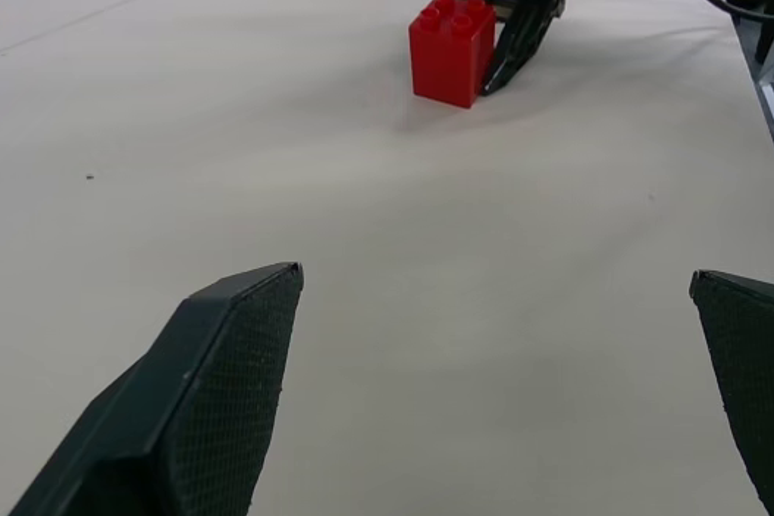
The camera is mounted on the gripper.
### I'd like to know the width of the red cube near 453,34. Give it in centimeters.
4.1 centimeters

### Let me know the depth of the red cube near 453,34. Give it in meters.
0.272 meters

